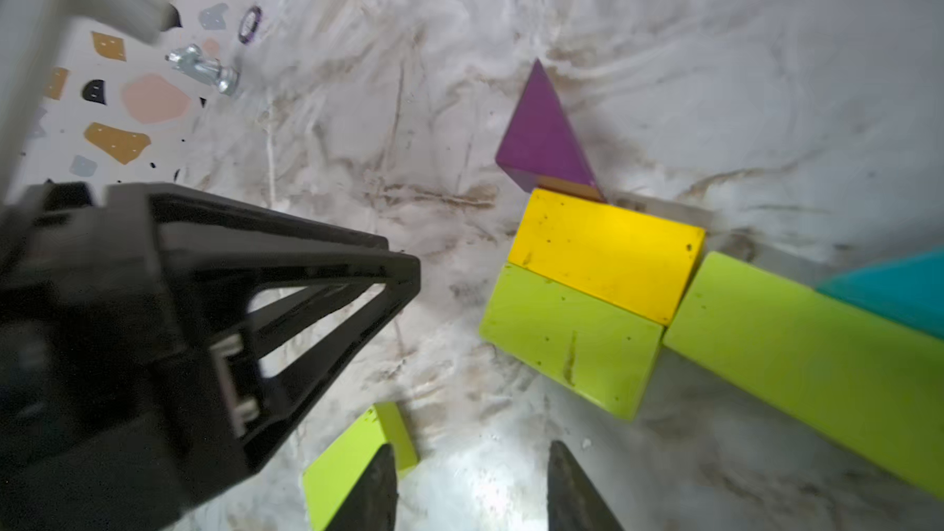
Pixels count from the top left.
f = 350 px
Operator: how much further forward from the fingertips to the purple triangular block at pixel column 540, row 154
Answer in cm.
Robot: 6.4
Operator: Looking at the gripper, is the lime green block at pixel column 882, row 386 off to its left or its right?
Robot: right
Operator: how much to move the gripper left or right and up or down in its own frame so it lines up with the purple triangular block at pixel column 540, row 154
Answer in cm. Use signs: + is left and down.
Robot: -2.3, -6.4
